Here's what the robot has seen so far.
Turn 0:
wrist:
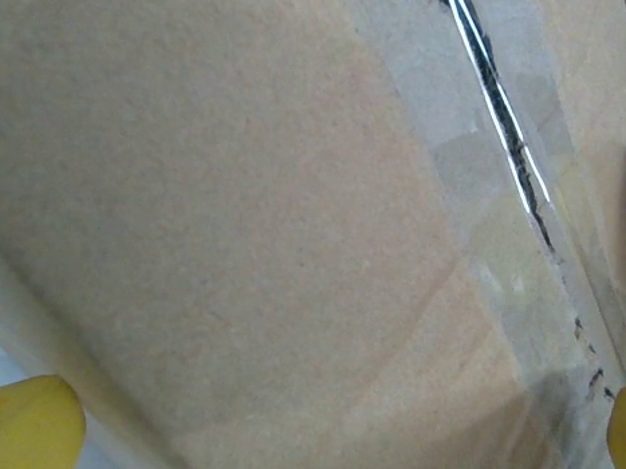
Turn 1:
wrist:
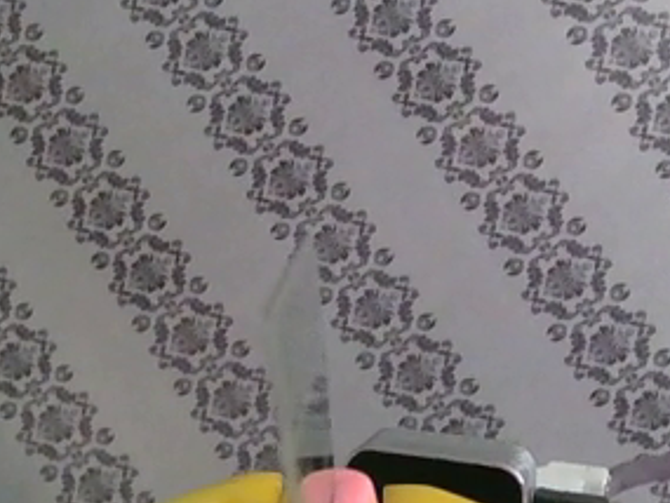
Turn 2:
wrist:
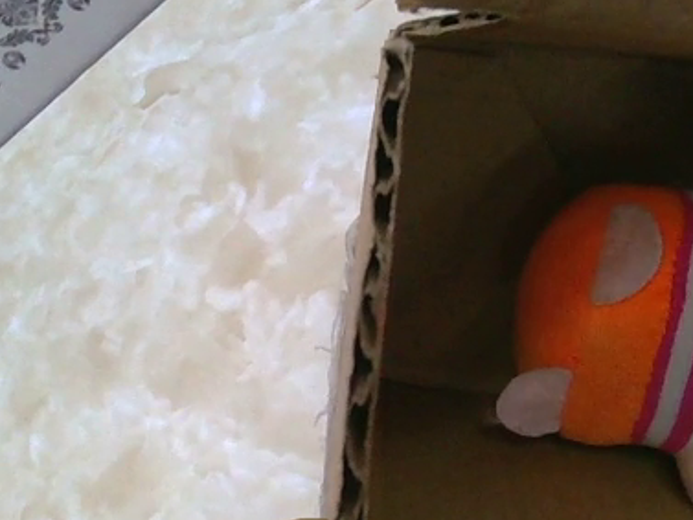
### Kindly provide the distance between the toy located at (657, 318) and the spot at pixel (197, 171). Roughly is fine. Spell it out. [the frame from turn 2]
thirty-three centimetres

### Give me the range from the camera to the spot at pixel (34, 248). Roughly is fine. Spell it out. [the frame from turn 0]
seven centimetres

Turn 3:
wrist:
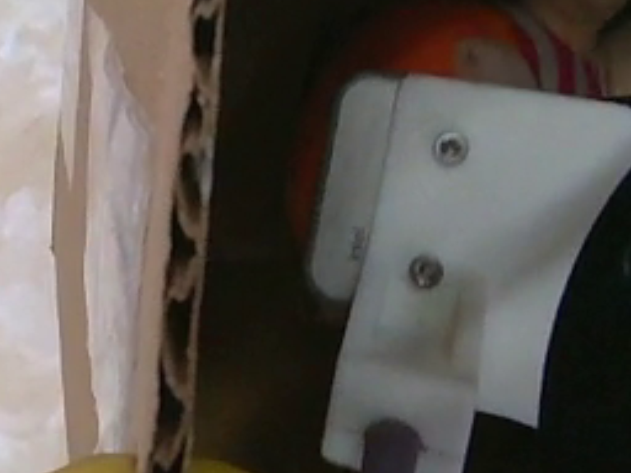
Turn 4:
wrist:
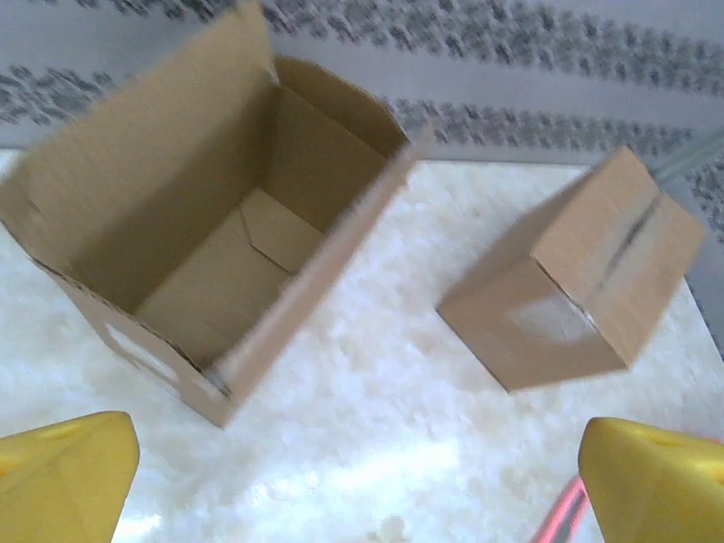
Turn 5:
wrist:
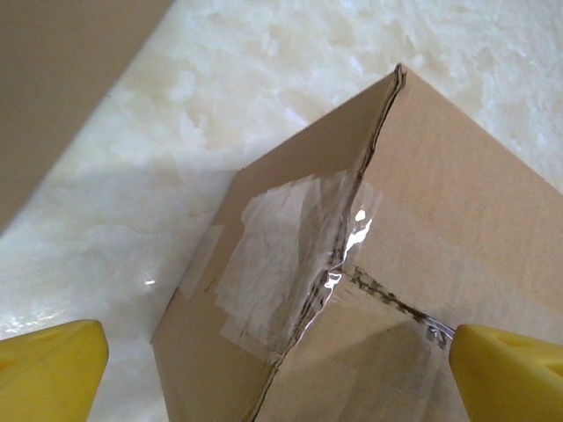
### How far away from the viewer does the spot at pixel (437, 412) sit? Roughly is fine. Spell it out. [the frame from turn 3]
sixteen centimetres

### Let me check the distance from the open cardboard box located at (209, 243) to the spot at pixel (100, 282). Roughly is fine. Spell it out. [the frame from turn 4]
sixteen centimetres

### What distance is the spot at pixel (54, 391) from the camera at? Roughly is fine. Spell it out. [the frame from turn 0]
nine centimetres

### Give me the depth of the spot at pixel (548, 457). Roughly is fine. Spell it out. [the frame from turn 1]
seventy-two centimetres

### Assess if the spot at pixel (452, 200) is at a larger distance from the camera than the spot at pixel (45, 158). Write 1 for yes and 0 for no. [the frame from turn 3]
0

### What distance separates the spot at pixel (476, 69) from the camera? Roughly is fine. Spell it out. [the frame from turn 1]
sixty-nine centimetres

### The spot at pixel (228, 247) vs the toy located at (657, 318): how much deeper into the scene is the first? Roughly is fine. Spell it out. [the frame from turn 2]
twenty-five centimetres

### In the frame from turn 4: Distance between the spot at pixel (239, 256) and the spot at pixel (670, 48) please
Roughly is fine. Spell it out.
fifty-four centimetres

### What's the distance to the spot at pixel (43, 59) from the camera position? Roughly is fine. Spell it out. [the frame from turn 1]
seventy-two centimetres

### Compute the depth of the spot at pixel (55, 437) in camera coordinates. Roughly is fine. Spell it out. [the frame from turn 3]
thirty-seven centimetres

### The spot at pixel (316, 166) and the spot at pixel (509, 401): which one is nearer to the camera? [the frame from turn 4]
the spot at pixel (316, 166)

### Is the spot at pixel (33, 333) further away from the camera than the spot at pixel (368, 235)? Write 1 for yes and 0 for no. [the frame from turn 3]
1

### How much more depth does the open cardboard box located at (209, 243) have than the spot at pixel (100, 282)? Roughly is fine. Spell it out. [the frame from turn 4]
fifteen centimetres

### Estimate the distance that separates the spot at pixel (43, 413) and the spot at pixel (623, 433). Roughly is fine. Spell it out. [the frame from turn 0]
ten centimetres

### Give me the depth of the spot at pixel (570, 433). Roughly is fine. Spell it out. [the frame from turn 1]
seventy-two centimetres

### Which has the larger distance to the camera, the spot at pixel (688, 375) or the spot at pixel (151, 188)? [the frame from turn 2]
the spot at pixel (151, 188)

